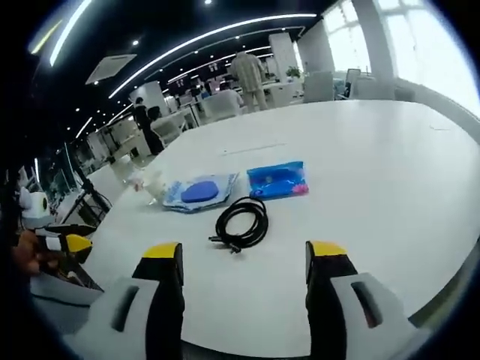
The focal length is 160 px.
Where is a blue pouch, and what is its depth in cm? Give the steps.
Pixel: (282, 180)
Opposite edges: (250, 185), (304, 176)
Apparent size = √((304 − 250)² + (185 − 176)²) = 55 px
Real size ≈ 12.1 cm
Distance = focal length × real size ÷ apparent size = 160 × 12.1 ÷ 55 = 35.2 cm
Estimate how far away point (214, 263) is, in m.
0.239
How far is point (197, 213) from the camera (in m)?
0.359
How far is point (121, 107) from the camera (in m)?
4.123
